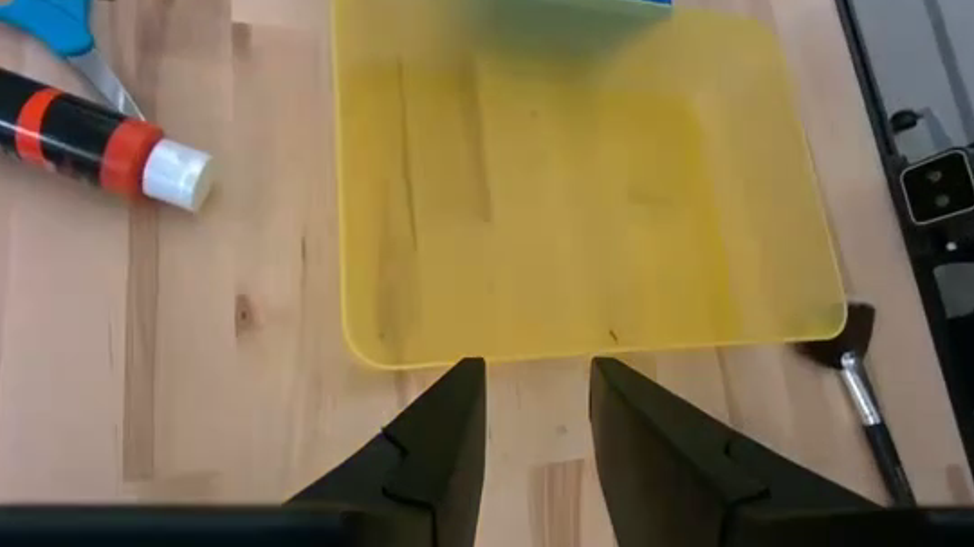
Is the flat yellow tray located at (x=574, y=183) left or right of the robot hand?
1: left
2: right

2

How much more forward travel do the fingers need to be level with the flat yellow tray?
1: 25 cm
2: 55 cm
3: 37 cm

1

